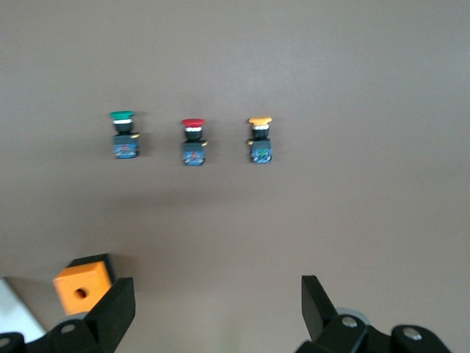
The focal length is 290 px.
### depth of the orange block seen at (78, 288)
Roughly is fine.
About 503 millimetres

